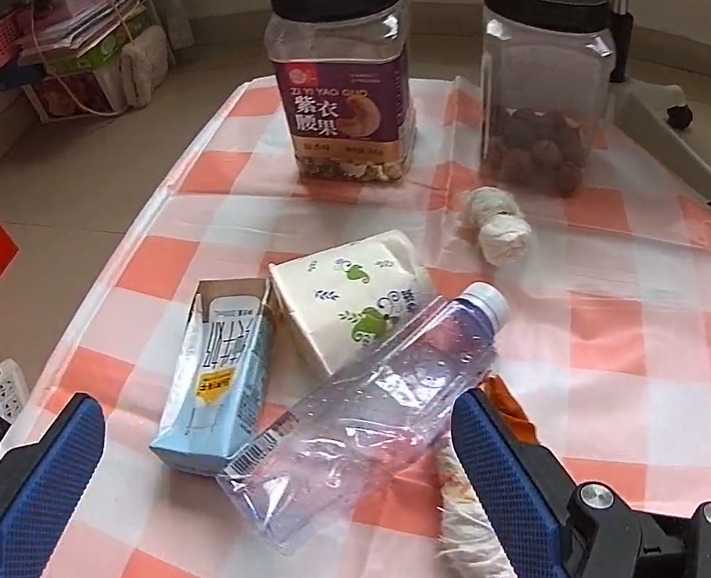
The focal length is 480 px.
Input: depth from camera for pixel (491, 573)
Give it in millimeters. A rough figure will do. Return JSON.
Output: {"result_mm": 201}
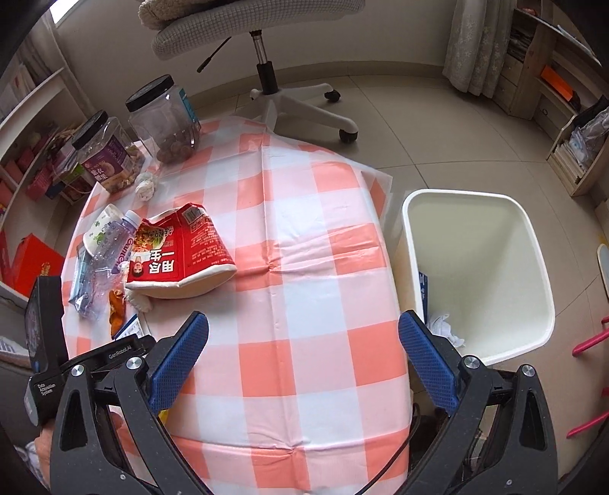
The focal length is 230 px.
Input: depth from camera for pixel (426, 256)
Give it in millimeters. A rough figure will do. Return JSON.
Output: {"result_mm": 390}
